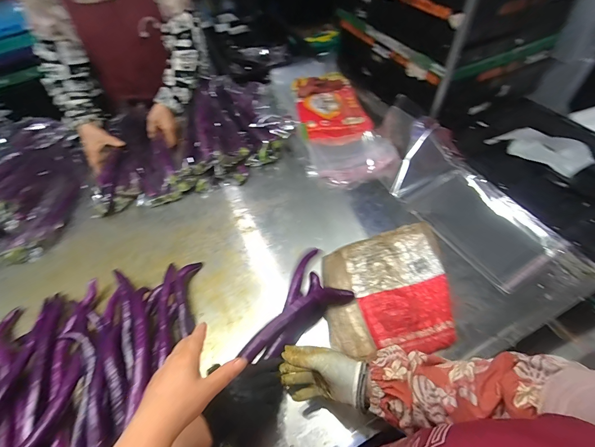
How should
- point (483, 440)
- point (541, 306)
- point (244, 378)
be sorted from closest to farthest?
point (483, 440), point (244, 378), point (541, 306)

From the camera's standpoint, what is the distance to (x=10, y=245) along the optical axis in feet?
2.379

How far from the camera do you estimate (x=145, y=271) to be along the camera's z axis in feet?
2.317

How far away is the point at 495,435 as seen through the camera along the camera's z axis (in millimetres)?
235

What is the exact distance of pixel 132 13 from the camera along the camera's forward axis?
82.6 centimetres

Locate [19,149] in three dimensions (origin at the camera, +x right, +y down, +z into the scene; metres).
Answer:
(-0.762, -0.202, 0.811)

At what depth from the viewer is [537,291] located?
1.966 feet

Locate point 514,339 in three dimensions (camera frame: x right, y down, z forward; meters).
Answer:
(0.391, 0.209, 0.534)

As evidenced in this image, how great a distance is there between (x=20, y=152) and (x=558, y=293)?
4.397 feet

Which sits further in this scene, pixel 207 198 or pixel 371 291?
pixel 207 198

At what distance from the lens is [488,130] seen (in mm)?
912

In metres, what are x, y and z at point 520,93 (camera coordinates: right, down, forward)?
(0.659, -0.383, 0.872)

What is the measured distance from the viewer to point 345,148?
0.870 metres

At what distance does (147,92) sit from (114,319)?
0.742m

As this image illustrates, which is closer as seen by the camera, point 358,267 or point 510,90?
point 358,267

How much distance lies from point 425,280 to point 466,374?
10.57 inches

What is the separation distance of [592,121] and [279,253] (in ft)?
4.017

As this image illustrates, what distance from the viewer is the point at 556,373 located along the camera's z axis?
32.3 centimetres

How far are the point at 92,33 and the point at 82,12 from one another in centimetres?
4.9

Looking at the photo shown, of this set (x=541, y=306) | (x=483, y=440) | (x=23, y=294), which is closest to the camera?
(x=483, y=440)

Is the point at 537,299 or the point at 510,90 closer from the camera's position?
the point at 537,299

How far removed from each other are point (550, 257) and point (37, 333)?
3.507 feet

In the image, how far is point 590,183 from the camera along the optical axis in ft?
2.437
